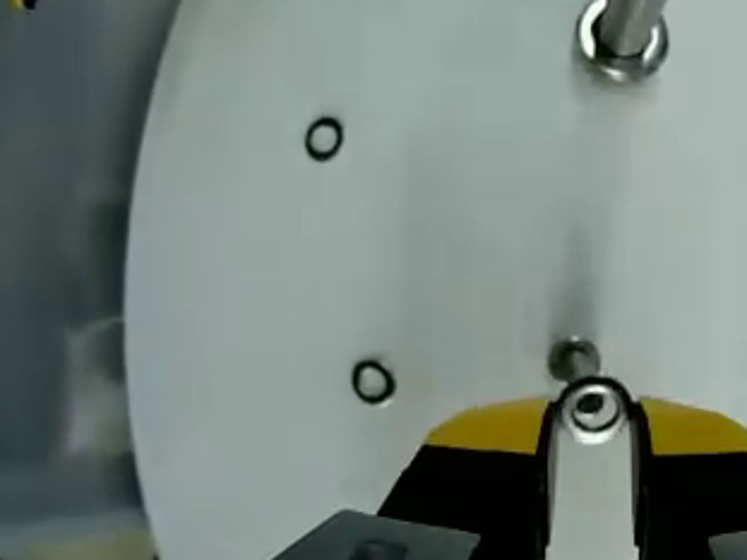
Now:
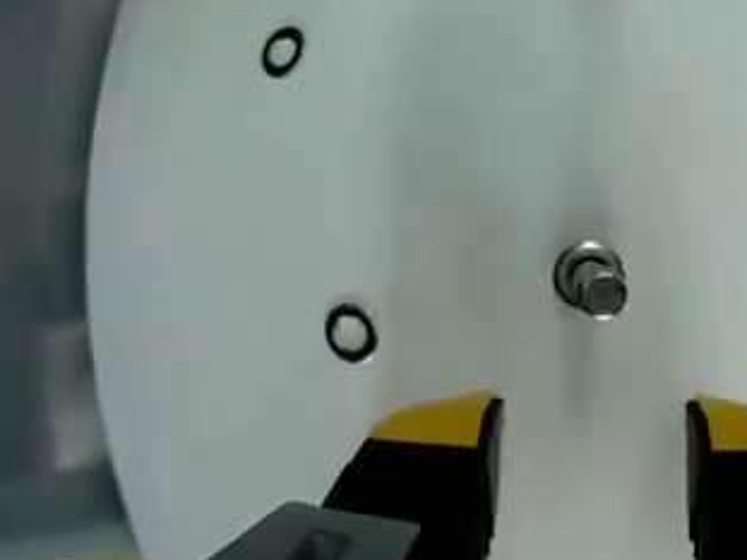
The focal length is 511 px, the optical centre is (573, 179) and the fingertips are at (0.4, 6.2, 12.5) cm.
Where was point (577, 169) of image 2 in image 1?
[573, 273]
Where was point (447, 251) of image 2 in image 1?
[459, 327]
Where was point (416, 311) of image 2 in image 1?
[428, 369]
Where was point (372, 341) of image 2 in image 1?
[390, 389]
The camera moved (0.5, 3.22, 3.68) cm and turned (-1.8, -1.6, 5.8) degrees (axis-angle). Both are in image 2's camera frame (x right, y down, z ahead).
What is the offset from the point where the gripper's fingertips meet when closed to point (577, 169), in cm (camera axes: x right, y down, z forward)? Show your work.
Match in image 1: (573, 273)
Lens distortion: small
Corrected for the turn = (573, 273) rotated by (1.8, 1.6, -5.8) degrees = (596, 255)
Parallax in y = 255 - 169 = 86 px
Pixels from centre = 255 - 179 = 76 px
Depth = (focal length * move down - pixels from centre * move ahead) / parallax = (511 * 3.22 - 76 * 3.68) / 86 = (1645.42 - 279.68) / 86 = 1365.74 / 86 = 15.9 cm
Right of the camera = (x - centre x) * depth / focal length = (577 - 573) * 15.9 / 511 = 0.1 cm
Down from the camera = (y - centre y) * depth / focal length = (169 - 179) * 15.9 / 511 = -0.3 cm
Offset = (right, down, depth) - fingertips = (0.1, -0.3, 15.9) - (0.4, 6.2, 12.5) = (-0.3, -6.5, 3.4) cm
Is that point where the fingertips would close? no
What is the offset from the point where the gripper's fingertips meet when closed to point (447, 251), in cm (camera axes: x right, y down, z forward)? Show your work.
Match in image 1: (459, 327)
Lens distortion: too large to triangulate
Depth by eye ≈ 14.7 cm
Right of the camera = (x - centre x) * depth / focal length = (447 - 573) * 14.7 / 511 = -3.6 cm
Down from the camera = (y - centre y) * depth / focal length = (251 - 179) * 14.7 / 511 = 2.1 cm
Offset = (right, down, depth) - fingertips = (-3.6, 2.1, 14.7) - (0.4, 6.2, 12.5) = (-4.0, -4.1, 2.2) cm
Is that point where the fingertips would close? no
